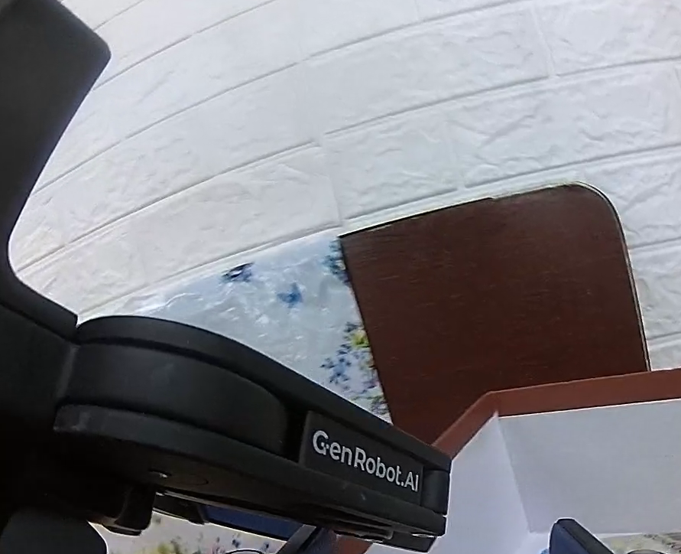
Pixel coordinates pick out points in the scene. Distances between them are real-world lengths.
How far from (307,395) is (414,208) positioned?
0.363 meters

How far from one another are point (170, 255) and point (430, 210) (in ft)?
0.771

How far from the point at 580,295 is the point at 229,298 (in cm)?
27.3

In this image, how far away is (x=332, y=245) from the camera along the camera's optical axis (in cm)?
43.3

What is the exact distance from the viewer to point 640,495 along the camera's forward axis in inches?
10.56

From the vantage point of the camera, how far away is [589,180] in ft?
1.296

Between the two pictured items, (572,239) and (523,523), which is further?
(572,239)

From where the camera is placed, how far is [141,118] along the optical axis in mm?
510

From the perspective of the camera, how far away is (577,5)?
39.3 centimetres

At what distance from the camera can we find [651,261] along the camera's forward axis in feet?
1.254

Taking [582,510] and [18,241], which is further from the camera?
[18,241]

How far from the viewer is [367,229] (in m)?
0.428

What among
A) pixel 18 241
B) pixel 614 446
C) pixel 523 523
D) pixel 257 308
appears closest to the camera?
pixel 614 446

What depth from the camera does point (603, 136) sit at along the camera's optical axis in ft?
1.284

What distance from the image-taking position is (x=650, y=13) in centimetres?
37.6

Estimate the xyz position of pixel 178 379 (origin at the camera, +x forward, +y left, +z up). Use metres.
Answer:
(0.073, 0.022, -0.013)

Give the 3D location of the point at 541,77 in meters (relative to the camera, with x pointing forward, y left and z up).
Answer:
(0.404, -0.147, 0.161)

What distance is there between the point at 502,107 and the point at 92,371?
0.400m

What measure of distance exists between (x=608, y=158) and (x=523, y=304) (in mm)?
133

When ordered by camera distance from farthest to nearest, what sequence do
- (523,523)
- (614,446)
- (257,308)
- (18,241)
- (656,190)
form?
1. (18,241)
2. (257,308)
3. (656,190)
4. (523,523)
5. (614,446)

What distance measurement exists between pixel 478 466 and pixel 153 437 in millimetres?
257

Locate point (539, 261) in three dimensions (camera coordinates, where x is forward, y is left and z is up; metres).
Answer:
(0.389, -0.141, 0.014)
